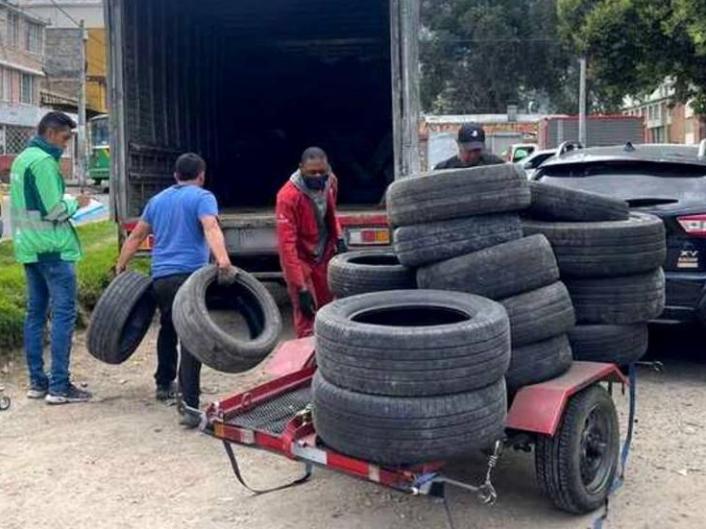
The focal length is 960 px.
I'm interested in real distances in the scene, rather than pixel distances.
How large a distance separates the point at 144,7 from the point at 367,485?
21.2 ft

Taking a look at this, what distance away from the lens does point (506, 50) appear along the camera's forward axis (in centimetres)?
4653

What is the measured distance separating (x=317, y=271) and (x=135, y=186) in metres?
2.68

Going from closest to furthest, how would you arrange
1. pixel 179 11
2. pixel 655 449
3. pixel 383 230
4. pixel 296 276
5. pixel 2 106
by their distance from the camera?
pixel 655 449
pixel 296 276
pixel 383 230
pixel 179 11
pixel 2 106

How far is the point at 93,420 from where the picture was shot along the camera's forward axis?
19.5 ft

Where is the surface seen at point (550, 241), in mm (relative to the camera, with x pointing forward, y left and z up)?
(4735, -967, 113)

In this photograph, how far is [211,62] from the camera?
1188 centimetres

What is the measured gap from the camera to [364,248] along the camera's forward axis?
834cm

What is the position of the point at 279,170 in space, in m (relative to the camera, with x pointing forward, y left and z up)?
(12.50, 0.96, 1.22)

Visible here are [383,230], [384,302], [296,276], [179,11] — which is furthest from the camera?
[179,11]

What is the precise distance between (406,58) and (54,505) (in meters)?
5.31

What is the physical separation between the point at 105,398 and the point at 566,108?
4596 centimetres

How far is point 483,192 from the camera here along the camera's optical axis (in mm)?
4390

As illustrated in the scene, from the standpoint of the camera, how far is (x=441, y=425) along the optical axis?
3626mm

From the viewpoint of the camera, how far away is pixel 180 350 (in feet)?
20.5

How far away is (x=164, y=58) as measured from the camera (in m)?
10.1

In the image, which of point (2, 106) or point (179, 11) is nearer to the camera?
point (179, 11)

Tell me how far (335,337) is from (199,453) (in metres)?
1.84

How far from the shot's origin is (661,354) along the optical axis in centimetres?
772

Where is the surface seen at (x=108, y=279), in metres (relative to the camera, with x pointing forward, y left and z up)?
(9.48, 2.43, -0.15)

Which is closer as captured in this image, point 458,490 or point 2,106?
point 458,490

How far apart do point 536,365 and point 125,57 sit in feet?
19.0

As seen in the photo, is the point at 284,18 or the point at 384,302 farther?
the point at 284,18
